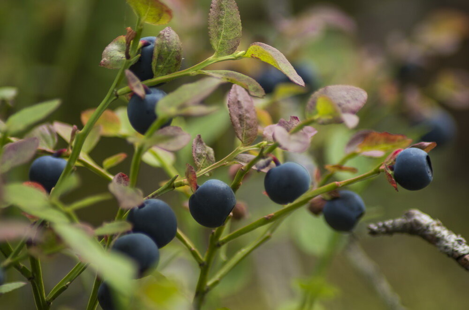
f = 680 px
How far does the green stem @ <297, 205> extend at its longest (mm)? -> Approximately 30 mm.
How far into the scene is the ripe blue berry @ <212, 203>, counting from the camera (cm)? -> 10.6 cm, roughly.
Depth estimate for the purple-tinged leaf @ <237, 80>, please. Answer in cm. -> Roughly 10.8 cm from the viewpoint.
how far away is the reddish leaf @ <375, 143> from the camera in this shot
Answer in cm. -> The reddish leaf @ <375, 143> sits about 12.3 cm away.
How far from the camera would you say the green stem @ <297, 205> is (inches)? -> Somewhere near 4.6 in.
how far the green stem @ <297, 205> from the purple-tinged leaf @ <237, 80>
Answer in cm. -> The distance is about 2.5 cm.
